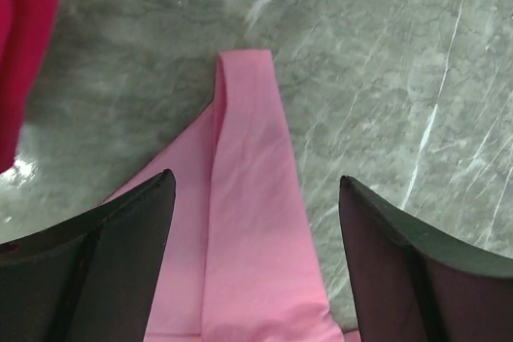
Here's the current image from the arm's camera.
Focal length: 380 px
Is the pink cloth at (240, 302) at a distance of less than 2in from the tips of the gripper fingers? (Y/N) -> N
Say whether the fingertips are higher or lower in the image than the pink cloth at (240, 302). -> higher
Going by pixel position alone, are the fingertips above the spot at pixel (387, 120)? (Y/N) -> N
